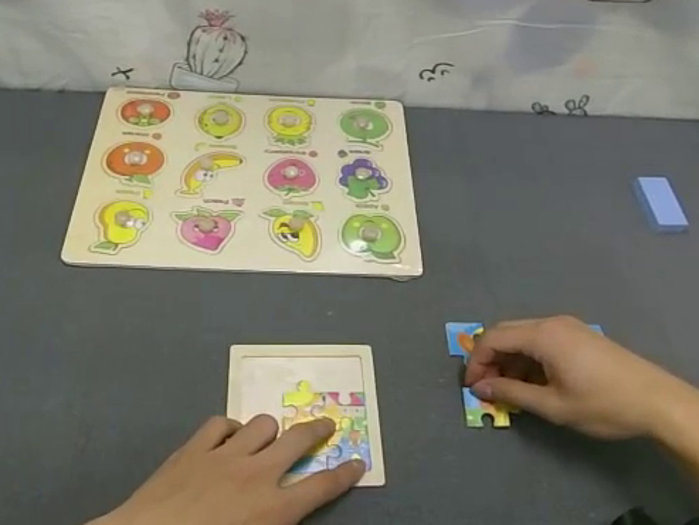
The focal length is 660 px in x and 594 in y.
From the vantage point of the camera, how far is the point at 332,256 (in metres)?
0.562

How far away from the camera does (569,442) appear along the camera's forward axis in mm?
512

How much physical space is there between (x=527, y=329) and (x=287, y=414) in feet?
0.598

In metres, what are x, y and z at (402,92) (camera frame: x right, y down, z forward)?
(0.055, -0.194, 0.668)

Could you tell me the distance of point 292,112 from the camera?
0.651 meters

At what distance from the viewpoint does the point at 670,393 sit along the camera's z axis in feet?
1.404

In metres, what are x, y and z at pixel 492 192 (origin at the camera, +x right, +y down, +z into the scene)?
(0.134, -0.073, 0.627)

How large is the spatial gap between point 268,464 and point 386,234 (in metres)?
0.247

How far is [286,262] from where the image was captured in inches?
21.85

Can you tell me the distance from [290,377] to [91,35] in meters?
0.395

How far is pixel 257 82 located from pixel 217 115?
0.187 ft

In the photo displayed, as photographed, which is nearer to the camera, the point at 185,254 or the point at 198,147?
the point at 185,254

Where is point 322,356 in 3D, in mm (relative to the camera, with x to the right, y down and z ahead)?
(-22, 80, 520)

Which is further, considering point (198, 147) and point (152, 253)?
point (198, 147)

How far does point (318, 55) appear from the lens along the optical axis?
2.040 feet

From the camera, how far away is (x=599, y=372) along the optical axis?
0.435 meters

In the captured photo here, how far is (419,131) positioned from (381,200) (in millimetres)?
110

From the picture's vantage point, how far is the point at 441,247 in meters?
0.589

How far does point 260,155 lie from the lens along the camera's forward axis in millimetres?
616

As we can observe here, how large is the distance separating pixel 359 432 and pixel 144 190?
0.291 meters
